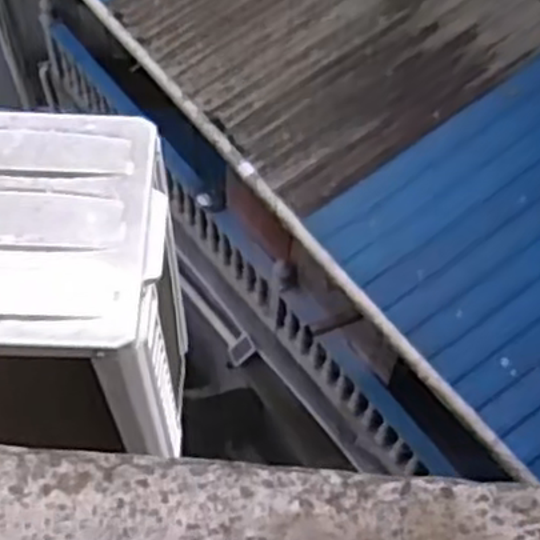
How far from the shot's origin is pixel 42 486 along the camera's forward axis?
0.51 metres

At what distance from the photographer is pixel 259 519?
0.50 meters

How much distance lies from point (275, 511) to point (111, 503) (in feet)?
0.32

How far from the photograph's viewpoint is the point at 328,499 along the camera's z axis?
0.52 m

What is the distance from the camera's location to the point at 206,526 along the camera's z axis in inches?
19.61

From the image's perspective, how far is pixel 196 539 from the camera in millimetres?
490

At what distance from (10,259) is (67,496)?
13.11 inches

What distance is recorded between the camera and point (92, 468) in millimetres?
525

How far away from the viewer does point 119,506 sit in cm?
50.5

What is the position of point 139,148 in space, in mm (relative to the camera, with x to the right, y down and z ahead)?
(-128, -117, 861)

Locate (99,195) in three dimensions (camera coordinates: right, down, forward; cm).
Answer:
(-16.2, -7.0, 83.4)

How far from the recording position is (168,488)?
0.52m

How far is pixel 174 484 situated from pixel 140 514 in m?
0.03

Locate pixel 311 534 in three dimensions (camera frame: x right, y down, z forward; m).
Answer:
(0.024, 0.152, 0.496)

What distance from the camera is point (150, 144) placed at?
0.87 meters

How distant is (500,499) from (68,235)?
0.46 m
